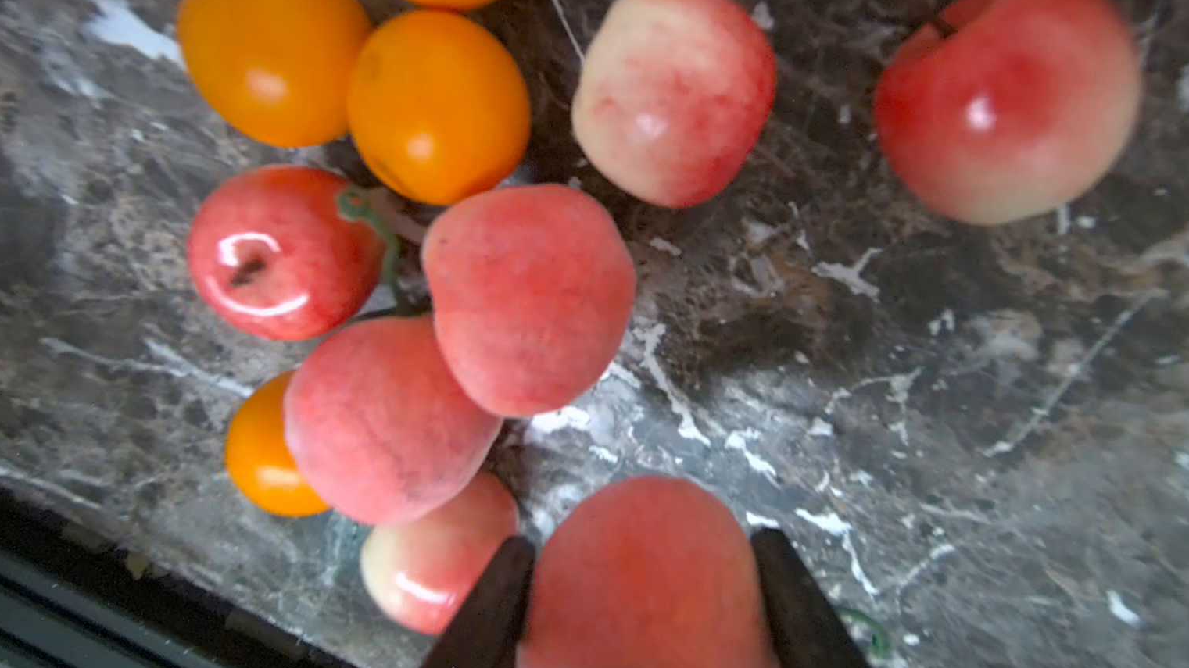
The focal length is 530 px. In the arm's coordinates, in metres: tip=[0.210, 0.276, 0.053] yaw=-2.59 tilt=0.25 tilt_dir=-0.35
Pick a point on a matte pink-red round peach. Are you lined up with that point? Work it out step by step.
Matte pink-red round peach: at (646, 615)
Where the gripper would land: (672, 431)
Error right in the image ≈ 0.003 m
Error up in the image ≈ 0.013 m (measured in the arm's xy plane; from this camera angle, the point appears below the landing spot)
Image right, in the arm's axes = (cos(yaw), sin(yaw)) = (cos(-2.59), sin(-2.59)) = (-0.852, -0.524)
Image up, in the arm's axes = (-sin(yaw), cos(yaw)) = (0.524, -0.852)
Move = error right * image right + error up * image up = 0.003 * (-0.852, -0.524) + 0.013 * (0.524, -0.852) = (0.004, -0.013) m
New position = tip + move = (0.210, 0.276) + (0.004, -0.013) = (0.214, 0.263) m
Distance to move = sqrt(0.004^2 + (-0.013)^2) = 0.014 m
Lined up (within 0.02 m)? 0.014 < 0.02, so yes
